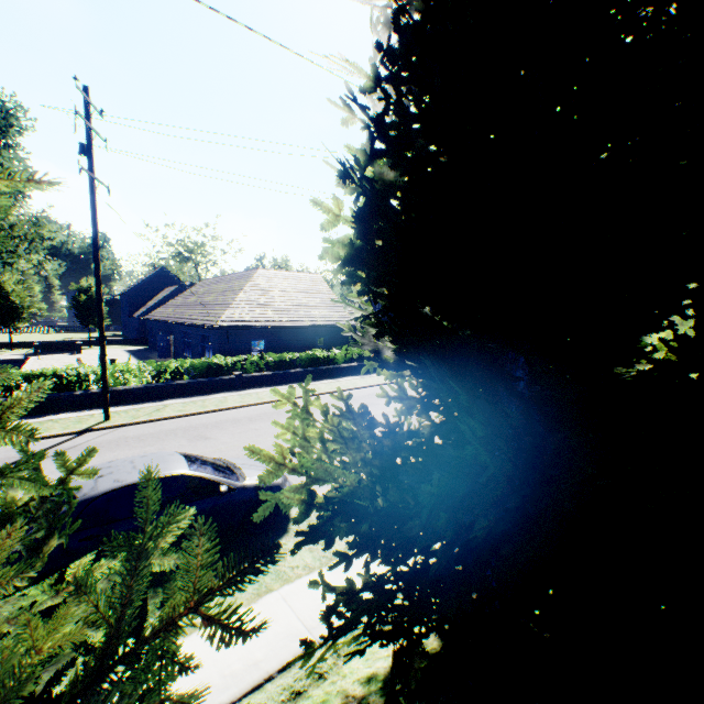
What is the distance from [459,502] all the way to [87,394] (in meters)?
17.9

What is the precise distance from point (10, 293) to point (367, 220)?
48.3 m

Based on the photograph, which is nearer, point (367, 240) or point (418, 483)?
point (367, 240)

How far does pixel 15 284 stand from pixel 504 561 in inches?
1975

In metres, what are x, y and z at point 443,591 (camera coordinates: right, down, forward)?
(0.62, 1.61, 2.37)

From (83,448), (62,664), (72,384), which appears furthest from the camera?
(72,384)

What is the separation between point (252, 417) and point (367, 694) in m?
11.7

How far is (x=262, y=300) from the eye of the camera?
25062mm

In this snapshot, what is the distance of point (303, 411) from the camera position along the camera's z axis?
13.0ft

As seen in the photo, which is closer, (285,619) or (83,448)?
(285,619)

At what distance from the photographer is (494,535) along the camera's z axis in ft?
6.46

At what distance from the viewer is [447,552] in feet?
5.29

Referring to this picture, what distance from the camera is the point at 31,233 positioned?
4903 centimetres

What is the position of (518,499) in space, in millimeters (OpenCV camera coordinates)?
(931, 827, 1967)

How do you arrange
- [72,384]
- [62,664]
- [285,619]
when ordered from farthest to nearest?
[72,384], [285,619], [62,664]

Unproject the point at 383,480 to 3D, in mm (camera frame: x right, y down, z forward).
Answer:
(312, 1275, 3502)

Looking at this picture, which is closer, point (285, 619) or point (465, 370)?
point (465, 370)

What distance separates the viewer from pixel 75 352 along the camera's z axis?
3541 cm

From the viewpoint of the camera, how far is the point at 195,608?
913mm

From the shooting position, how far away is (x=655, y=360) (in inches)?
108

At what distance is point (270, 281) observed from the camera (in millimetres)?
27359

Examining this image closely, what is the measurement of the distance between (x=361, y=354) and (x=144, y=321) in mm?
35589

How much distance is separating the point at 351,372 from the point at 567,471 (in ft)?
73.7
